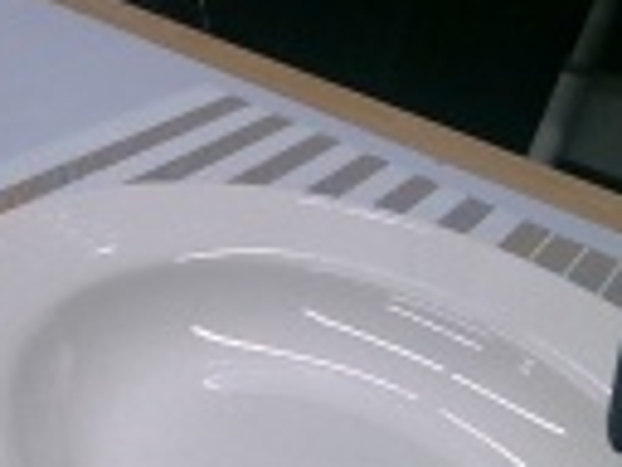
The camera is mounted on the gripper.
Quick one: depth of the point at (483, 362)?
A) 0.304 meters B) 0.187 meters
A

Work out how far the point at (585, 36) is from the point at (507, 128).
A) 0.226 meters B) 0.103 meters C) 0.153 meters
A

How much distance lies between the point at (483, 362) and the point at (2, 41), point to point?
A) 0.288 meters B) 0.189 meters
A

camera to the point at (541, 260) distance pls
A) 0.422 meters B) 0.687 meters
A

